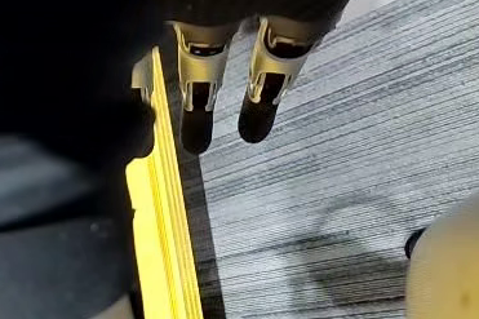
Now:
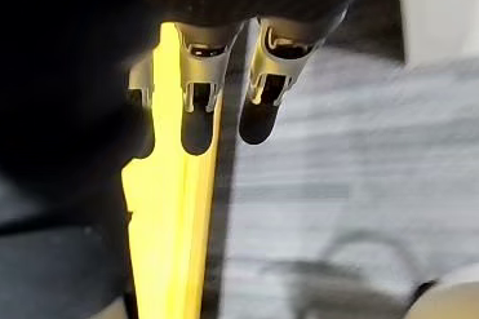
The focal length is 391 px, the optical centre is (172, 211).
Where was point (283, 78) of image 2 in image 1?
on the gripper
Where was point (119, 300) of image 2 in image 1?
on the gripper
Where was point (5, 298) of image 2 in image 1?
on the gripper
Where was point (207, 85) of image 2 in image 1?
on the gripper
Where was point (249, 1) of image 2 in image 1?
on the gripper
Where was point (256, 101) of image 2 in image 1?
on the gripper
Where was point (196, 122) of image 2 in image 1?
on the gripper
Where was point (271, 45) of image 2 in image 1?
on the gripper
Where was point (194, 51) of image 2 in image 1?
on the gripper
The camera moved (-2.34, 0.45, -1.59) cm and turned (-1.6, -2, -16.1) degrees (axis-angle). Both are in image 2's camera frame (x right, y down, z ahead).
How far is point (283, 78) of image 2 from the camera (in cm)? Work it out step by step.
In image 1: it moves with the camera, so can't triangulate
Depth by eye ≈ 13.9 cm
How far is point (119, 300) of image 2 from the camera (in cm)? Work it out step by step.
In image 1: it moves with the camera, so can't triangulate
Depth by eye ≈ 5.9 cm
